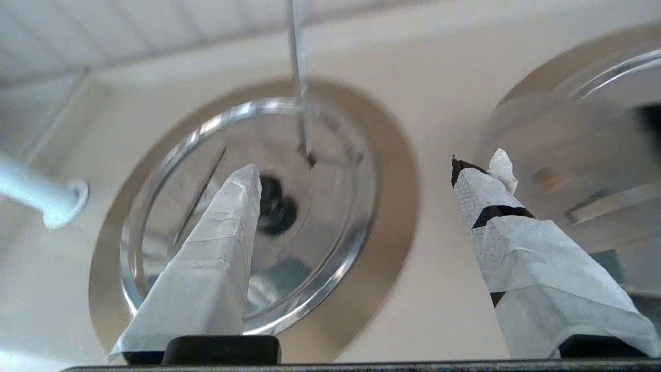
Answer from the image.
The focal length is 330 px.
The camera depth at the stainless lid seen at column 567, row 150 is 229 mm.
The extra depth of pixel column 191, row 176 over pixel column 443, row 181 is 91 mm.
The distance from pixel column 444, row 274 to the stainless lid seen at column 567, row 150 is 123 mm.
Comparing pixel column 496, row 351 with pixel column 362, row 114, the nearer to the camera is pixel column 496, row 351.
In camera coordinates, pixel column 444, row 274 has a depth of 218 mm.
Looking through the camera, pixel column 340, row 351 is about 210 mm away.
Relative to the camera, pixel column 400, row 265 sits at a depth of 231 mm.
Pixel column 400, row 265 lies at a distance from pixel column 191, row 176 of about 235 mm.
